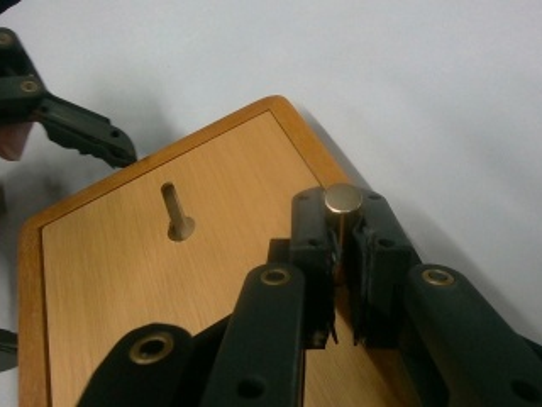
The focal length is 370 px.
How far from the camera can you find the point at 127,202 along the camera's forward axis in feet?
0.457

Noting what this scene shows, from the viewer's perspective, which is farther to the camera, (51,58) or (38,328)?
(51,58)

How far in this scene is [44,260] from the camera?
13.4cm

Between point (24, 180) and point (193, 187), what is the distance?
0.152 m

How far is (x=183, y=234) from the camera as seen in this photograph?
121 millimetres

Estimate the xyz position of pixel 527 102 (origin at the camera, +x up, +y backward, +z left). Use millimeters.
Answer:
(39, -133, -98)

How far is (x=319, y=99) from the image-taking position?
0.174 metres

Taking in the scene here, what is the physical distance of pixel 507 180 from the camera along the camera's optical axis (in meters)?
0.123

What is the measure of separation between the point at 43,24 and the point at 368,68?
0.304m

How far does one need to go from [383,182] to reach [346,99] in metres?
0.049

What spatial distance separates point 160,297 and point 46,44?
0.293 meters

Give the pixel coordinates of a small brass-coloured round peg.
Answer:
(344,200)

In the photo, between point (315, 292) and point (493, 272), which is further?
point (493, 272)

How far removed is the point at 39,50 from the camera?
309mm

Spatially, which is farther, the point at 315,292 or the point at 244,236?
the point at 244,236

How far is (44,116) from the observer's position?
0.503 ft

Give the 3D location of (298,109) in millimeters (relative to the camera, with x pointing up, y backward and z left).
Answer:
(45, -176, -14)

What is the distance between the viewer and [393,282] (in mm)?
72
